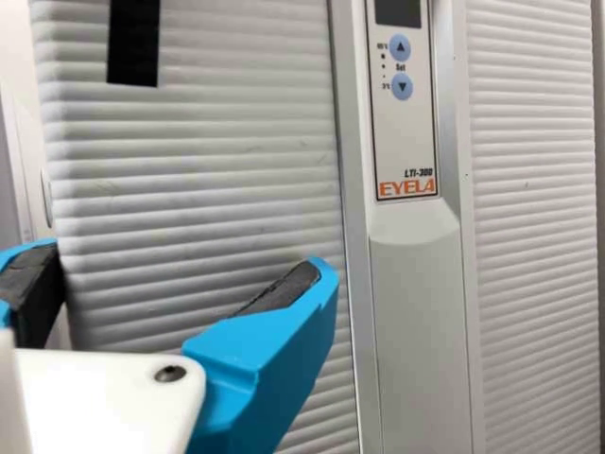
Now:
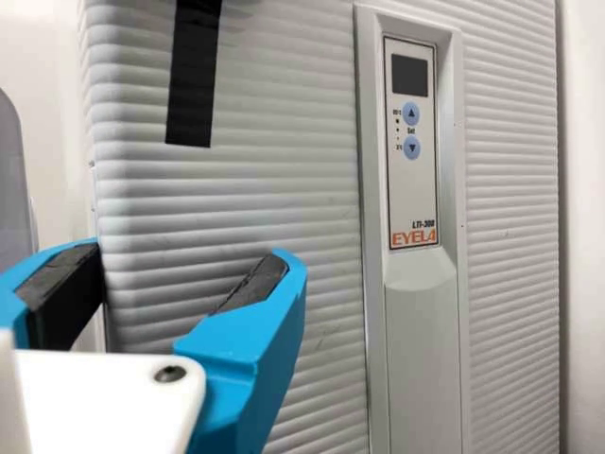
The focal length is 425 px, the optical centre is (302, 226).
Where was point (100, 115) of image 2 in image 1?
[38, 57]
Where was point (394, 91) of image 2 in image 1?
[378, 22]
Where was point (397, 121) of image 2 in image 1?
[383, 56]
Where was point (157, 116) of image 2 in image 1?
[96, 54]
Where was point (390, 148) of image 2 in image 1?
[375, 88]
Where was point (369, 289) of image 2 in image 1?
[351, 243]
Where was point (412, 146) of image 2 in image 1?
[402, 84]
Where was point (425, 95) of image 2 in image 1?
[418, 26]
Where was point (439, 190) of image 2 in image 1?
[437, 134]
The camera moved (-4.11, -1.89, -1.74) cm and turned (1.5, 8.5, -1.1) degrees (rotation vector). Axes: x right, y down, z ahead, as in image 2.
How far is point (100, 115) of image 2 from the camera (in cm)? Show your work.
In image 1: (38, 57)
Lens distortion: small
Without the rotation = (38, 57) rotated by (-1.5, -8.5, 1.1) degrees = (-52, 45)
Shift in x = -52 − 100 = -152 px
Pixels from centre = -52 − 302 = -354 px
Depth = (focal length × move right − pixels from centre × move ahead) / shift = (425 × (-4.11) − (-354) × (-1.74)) / (-152) = (-1746.75 − 615.96) / (-152) = -2362.71 / (-152) = 15.5 cm
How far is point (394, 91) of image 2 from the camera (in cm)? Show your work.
In image 1: (378, 22)
Lens distortion: small
Without the rotation = (378, 22) rotated by (-1.5, -8.5, 1.1) degrees = (317, 39)
Shift in x = 317 − 394 = -77 px
Pixels from centre = 317 − 302 = 15 px
Depth = (focal length × move right − pixels from centre × move ahead) / shift = (425 × (-4.11) − 15 × (-1.74)) / (-77) = (-1746.75 − (-26.1)) / (-77) = -1720.65 / (-77) = 22.3 cm
